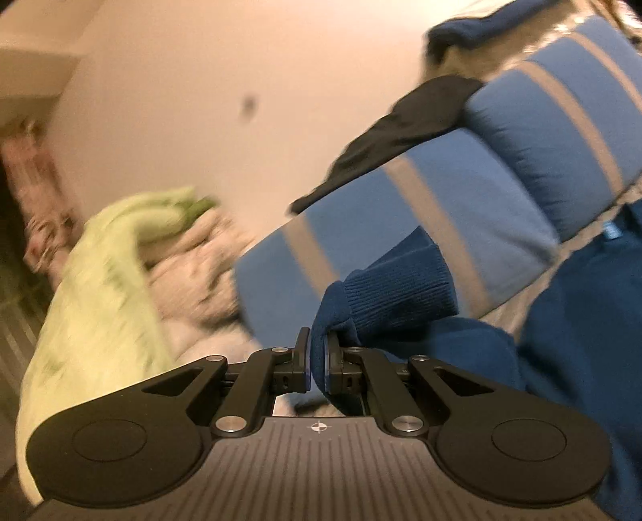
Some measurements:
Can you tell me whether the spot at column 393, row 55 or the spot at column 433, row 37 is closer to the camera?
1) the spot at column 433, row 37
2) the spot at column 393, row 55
1
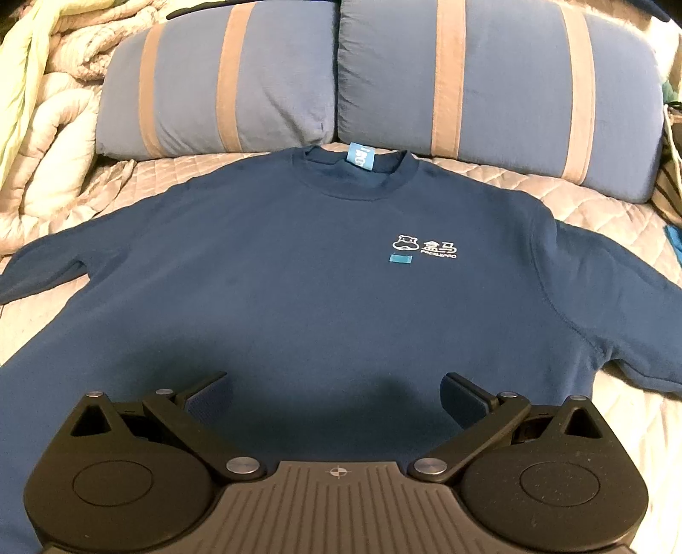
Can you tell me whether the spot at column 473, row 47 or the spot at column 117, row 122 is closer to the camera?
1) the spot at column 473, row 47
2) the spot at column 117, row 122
1
